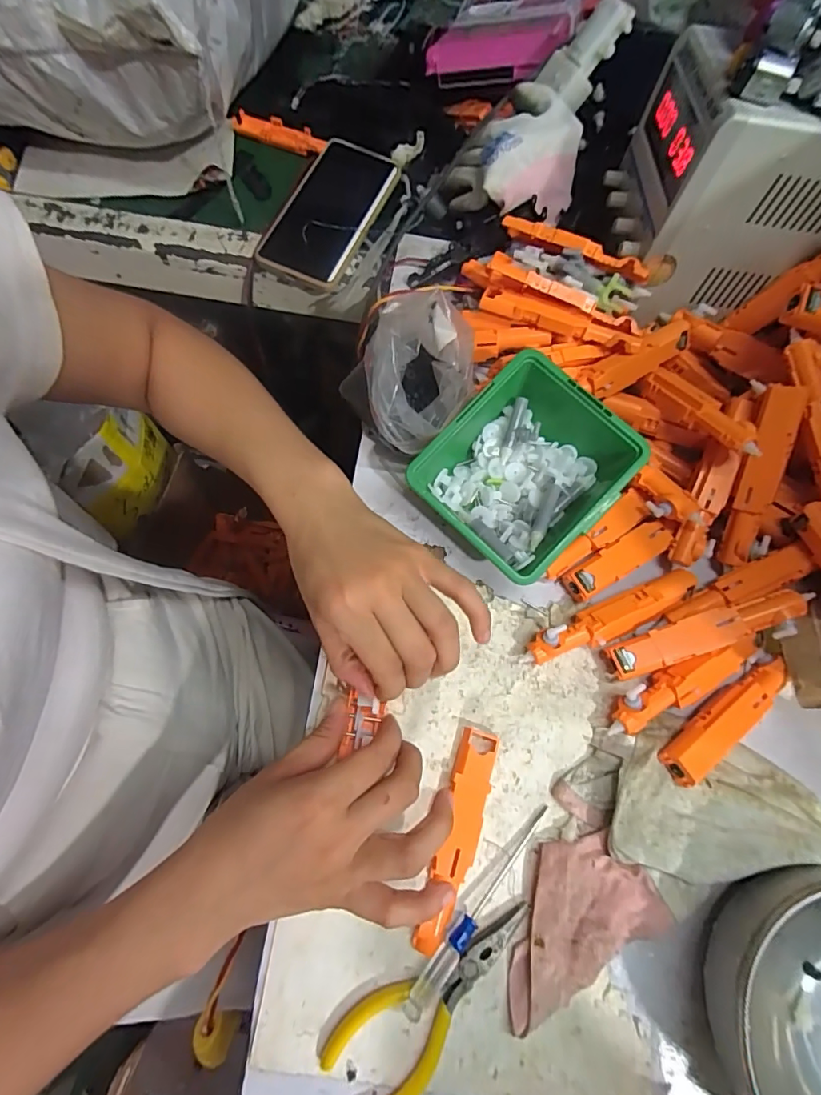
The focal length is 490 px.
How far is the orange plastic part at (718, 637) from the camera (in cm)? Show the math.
Edges: (612, 664), (807, 597)
True span across the view ≈ 13.2 cm
Span in pixels = sqrt((807 - 612)^2 + (664 - 597)^2) = 206 px
Distance from the camera = focal length * true span / span in pixels = 490 * 13.2 / 206 = 31.4 cm
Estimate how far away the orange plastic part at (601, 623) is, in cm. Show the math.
Edges: (532, 657), (695, 576)
True span across the view ≈ 12.2 cm
Span in pixels = sqrt((695 - 532)^2 + (657 - 576)^2) = 182 px
Distance from the camera = focal length * true span / span in pixels = 490 * 12.2 / 182 = 32.8 cm
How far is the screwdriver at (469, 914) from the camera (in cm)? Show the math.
Edges: (541, 806), (410, 1020)
True span across the view ≈ 14.1 cm
Span in pixels = sqrt((541 - 410)^2 + (1020 - 806)^2) = 251 px
Distance from the camera = focal length * true span / span in pixels = 490 * 14.1 / 251 = 27.5 cm
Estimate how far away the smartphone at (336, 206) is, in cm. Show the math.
Edges: (367, 150), (288, 279)
True span across the view ≈ 14.3 cm
Span in pixels = sqrt((367 - 288)^2 + (279 - 150)^2) = 151 px
Distance from the camera = focal length * true span / span in pixels = 490 * 14.3 / 151 = 46.4 cm
